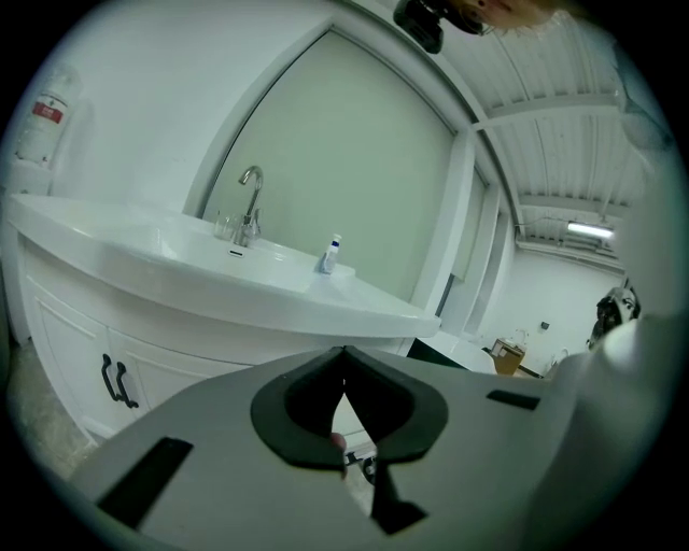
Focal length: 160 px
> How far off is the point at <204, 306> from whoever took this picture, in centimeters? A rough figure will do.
14 centimeters
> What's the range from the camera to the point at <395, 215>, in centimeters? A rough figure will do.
108 centimeters
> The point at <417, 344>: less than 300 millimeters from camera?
No
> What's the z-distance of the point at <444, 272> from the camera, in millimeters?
1268 millimeters
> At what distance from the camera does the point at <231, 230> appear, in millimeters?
491 millimeters
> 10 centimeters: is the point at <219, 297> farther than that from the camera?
Yes
